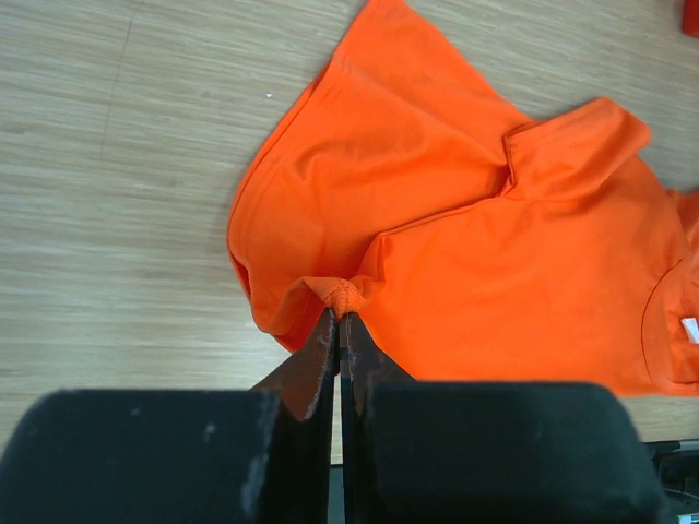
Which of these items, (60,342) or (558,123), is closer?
(60,342)

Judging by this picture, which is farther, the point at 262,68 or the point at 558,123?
the point at 558,123

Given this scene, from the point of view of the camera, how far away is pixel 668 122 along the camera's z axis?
1.509ft

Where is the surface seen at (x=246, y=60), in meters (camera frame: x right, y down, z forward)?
(-0.080, -0.156, 0.326)

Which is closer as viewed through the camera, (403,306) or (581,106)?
(403,306)

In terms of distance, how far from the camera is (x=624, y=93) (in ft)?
1.44

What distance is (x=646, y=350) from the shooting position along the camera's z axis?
46.2 centimetres

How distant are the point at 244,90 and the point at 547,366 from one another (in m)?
0.38

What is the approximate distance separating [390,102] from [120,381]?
0.990 feet

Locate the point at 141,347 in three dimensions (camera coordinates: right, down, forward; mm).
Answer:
(-154, 62, 315)

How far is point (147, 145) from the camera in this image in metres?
0.31

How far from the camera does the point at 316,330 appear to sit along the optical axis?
0.398 feet

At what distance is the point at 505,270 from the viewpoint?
1.318 feet

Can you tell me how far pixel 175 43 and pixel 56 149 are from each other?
0.11 m

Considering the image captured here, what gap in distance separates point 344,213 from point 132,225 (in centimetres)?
16.0

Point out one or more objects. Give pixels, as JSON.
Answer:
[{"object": "small white label", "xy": [688, 329]}]

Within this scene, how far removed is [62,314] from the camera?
0.30 metres

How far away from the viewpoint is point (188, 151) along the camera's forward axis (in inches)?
12.47
